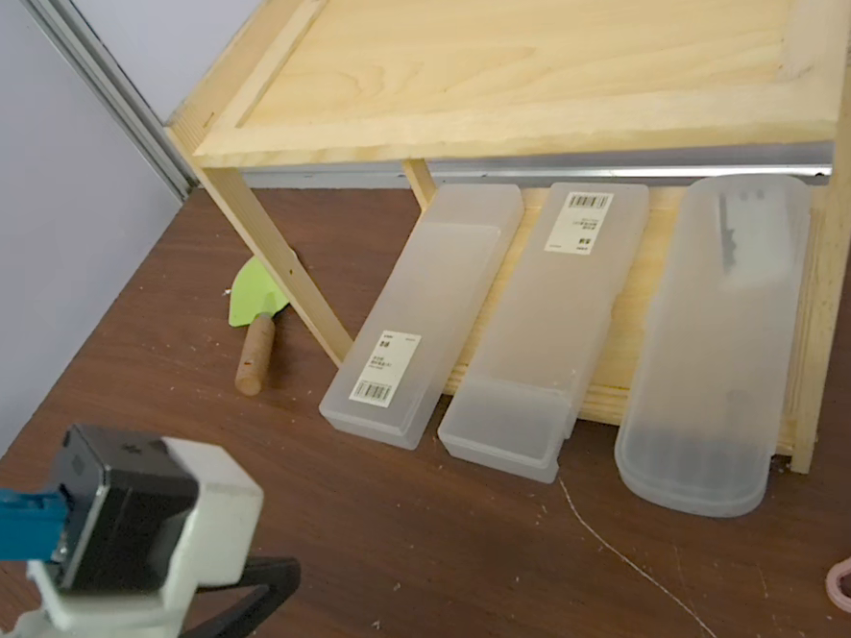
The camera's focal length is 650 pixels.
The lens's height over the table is 0.37 m.
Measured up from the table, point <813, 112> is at 0.22 m.
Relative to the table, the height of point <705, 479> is 0.04 m.
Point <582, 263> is 0.04 m above the table.
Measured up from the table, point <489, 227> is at 0.05 m.
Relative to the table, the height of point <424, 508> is 0.00 m.
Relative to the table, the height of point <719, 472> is 0.04 m.
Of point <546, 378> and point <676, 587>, point <546, 378> is higher.
